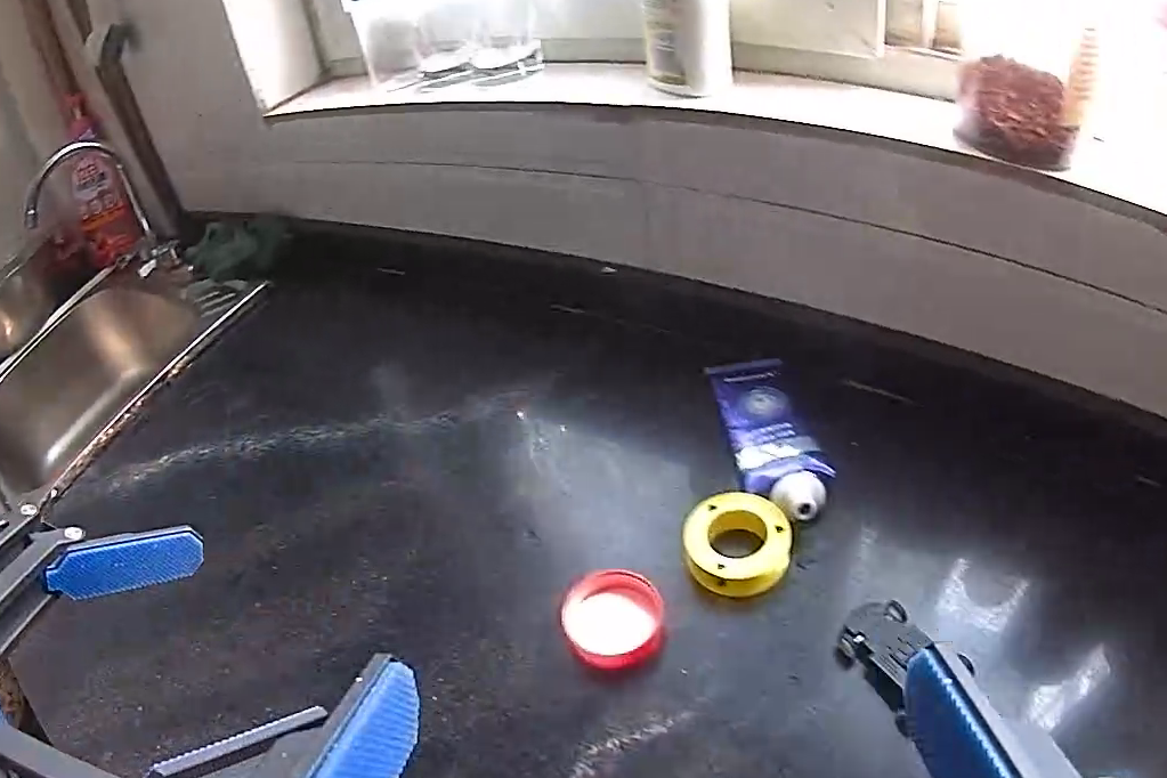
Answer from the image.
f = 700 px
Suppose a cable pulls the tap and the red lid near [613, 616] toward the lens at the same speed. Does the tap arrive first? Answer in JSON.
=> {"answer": "no"}
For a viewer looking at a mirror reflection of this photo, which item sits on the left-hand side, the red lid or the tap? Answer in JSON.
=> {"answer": "the red lid"}
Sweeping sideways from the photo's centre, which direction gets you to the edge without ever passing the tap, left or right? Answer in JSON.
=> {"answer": "right"}
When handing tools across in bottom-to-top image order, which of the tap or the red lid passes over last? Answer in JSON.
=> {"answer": "the tap"}
